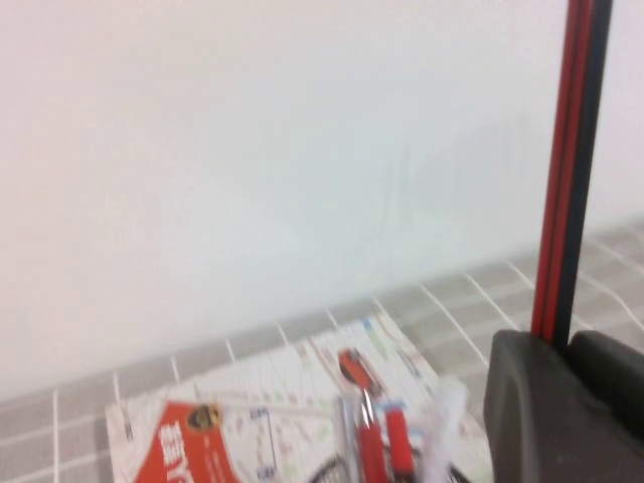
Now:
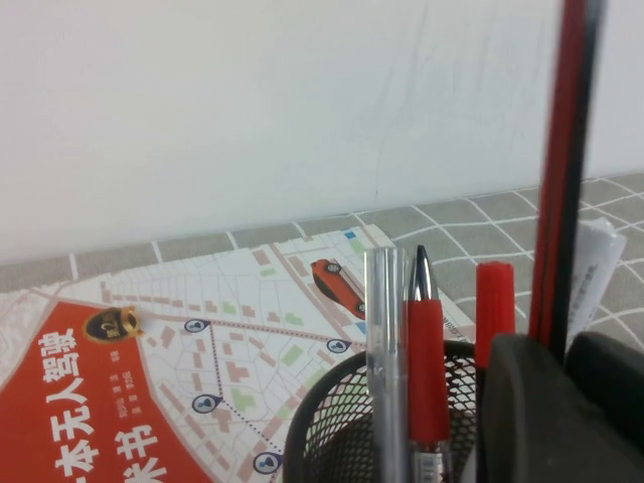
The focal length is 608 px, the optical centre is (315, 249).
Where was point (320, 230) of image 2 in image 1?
[344, 321]
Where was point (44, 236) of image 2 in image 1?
[153, 350]
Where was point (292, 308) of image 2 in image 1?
[323, 393]
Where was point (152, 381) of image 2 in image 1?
[231, 459]
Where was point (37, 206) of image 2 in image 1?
[146, 333]
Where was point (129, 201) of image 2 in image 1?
[206, 319]
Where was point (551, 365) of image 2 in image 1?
on the gripper
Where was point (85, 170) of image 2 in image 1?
[175, 306]
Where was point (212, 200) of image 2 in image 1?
[264, 308]
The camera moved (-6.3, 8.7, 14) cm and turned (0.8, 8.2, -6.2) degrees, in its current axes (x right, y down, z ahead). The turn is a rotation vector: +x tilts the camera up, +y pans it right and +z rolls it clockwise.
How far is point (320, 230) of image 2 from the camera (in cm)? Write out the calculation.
In image 1: (344, 321)
Lens distortion: small
Without the rotation = (344, 321) rotated by (-0.8, -8.2, 6.2) degrees = (248, 328)
Disparity in y = 328 - 230 = 98 px
Pixels from centre = 328 - 249 = 79 px
Depth = (focal length * move down - pixels from centre * move ahead) / disparity = (608 * 8.7 - 79 * 14) / 98 = (5289.6 - 1106) / 98 = 4183.6 / 98 = 42.7 cm
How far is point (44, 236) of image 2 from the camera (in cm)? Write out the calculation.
In image 1: (153, 350)
Lens distortion: small
Without the rotation = (153, 350) rotated by (-0.8, -8.2, 6.2) degrees = (44, 340)
Disparity in y = 340 - 236 = 104 px
Pixels from centre = 340 - 249 = 91 px
Depth = (focal length * move down - pixels from centre * move ahead) / disparity = (608 * 8.7 - 91 * 14) / 104 = (5289.6 - 1274) / 104 = 4015.6 / 104 = 38.6 cm
